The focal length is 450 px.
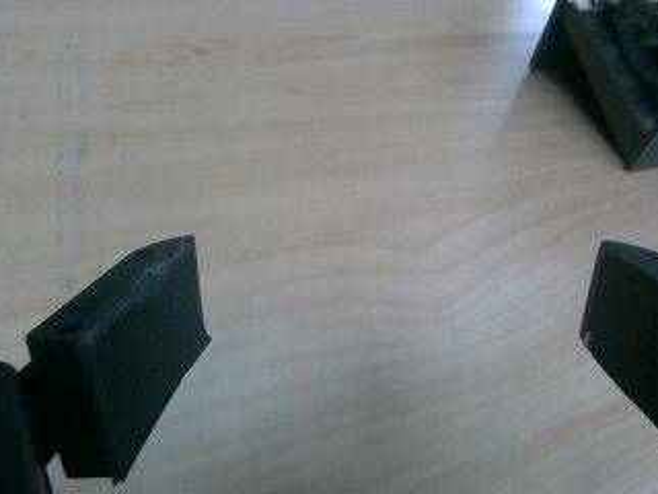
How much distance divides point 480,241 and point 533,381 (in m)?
0.058

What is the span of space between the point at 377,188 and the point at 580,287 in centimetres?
9.0

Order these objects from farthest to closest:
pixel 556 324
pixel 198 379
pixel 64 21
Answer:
pixel 64 21, pixel 556 324, pixel 198 379

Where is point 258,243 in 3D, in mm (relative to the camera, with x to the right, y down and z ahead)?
(-26, -1, 166)

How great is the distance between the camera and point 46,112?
0.661ft

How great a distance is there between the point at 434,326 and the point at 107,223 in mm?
123

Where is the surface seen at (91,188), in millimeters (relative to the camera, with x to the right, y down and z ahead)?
(-91, -23, 176)

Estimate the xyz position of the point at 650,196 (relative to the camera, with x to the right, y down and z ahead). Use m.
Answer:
(0.153, -0.024, 0.203)

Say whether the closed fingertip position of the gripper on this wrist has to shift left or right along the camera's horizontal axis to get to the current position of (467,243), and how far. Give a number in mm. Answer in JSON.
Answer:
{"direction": "right", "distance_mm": 40}

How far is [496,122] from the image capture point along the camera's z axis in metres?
0.229

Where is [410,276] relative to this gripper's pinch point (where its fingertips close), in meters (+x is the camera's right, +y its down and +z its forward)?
(0.015, 0.003, 0.051)

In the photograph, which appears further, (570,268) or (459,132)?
(459,132)

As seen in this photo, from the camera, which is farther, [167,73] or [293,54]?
[293,54]

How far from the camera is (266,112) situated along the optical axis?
0.708 ft

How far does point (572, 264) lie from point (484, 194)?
1.83 inches

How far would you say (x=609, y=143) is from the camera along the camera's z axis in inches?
8.93

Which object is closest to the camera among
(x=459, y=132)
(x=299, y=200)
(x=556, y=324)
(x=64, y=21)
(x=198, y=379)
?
(x=198, y=379)

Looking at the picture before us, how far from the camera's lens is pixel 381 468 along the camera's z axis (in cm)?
12.3

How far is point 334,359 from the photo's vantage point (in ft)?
0.463

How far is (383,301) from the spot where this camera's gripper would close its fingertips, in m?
0.045

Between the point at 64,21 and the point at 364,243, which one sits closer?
the point at 364,243

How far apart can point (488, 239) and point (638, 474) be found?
0.091 metres

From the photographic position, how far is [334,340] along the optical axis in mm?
145

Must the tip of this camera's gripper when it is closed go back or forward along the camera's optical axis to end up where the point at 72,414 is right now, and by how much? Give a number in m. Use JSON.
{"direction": "back", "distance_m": 0.047}

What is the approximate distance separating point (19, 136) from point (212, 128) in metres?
0.077

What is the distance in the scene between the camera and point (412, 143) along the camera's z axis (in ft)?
0.693

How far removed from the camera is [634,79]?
21.6cm
